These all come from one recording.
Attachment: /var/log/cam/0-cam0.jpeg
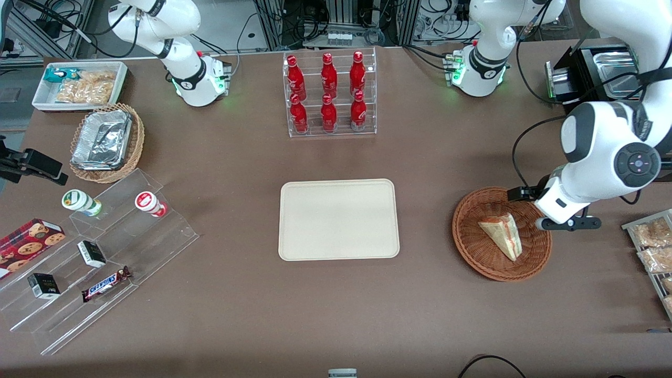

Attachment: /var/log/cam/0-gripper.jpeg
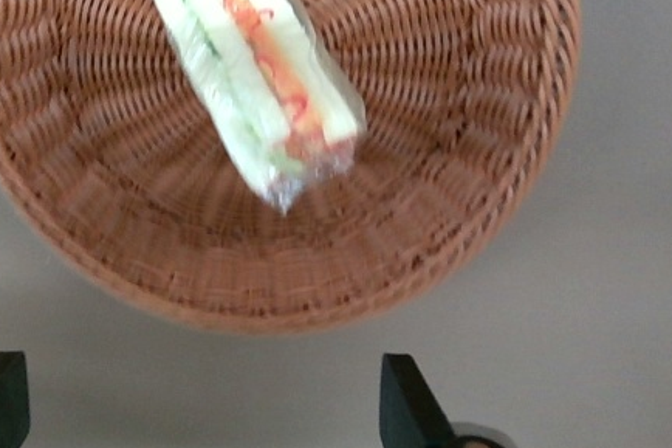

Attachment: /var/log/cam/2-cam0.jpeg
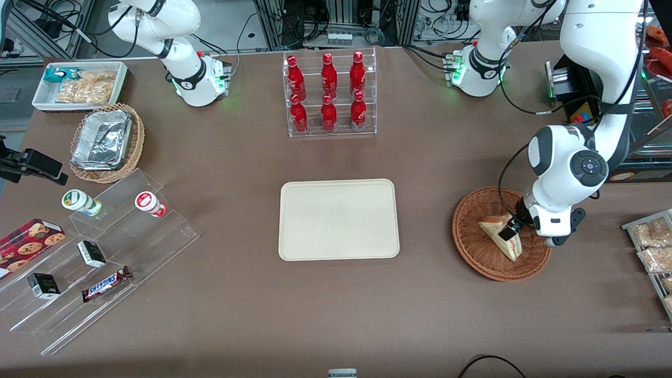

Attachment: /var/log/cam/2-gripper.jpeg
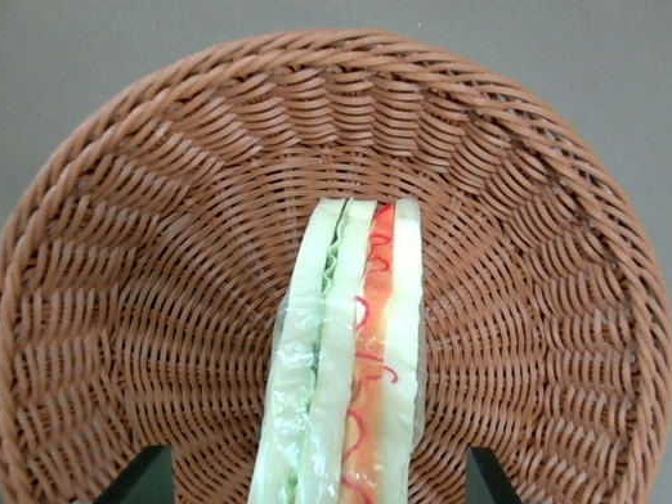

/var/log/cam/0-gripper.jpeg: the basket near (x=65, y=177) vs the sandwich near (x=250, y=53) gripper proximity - the sandwich
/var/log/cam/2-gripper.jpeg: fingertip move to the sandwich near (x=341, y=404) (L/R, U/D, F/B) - right 0.6 centimetres / up 1.8 centimetres / back 0.2 centimetres
